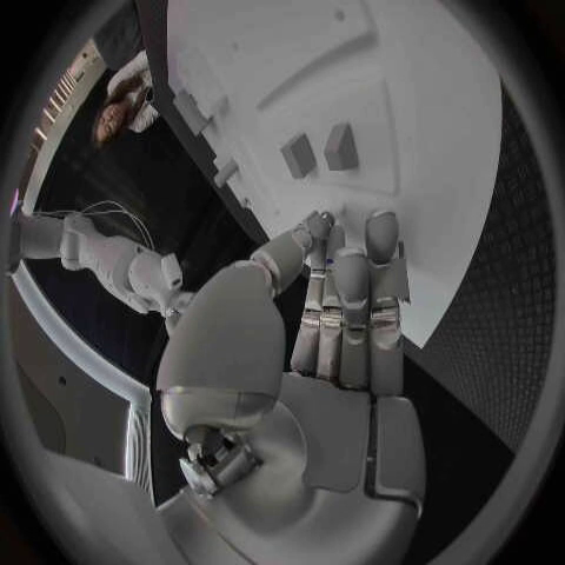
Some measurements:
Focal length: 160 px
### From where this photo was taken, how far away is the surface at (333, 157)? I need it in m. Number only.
0.070

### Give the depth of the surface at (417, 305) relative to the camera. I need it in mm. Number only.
124

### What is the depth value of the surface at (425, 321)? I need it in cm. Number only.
12.6

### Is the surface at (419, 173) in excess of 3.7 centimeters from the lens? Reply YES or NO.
YES

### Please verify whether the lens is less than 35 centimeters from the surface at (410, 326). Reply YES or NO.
YES

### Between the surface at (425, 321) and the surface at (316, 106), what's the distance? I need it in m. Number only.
0.178

